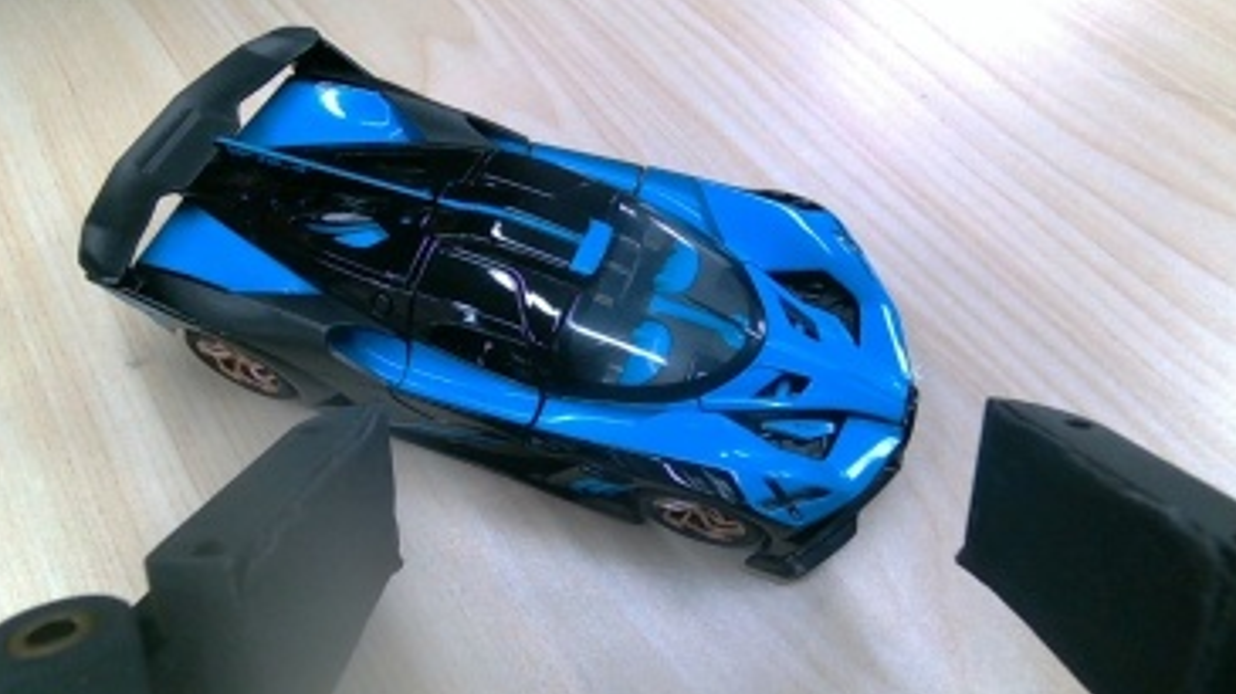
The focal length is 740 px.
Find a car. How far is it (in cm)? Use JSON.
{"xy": [607, 319], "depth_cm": 12.1}
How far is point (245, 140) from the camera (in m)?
0.142
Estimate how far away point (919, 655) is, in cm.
12.7
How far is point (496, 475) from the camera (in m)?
0.140
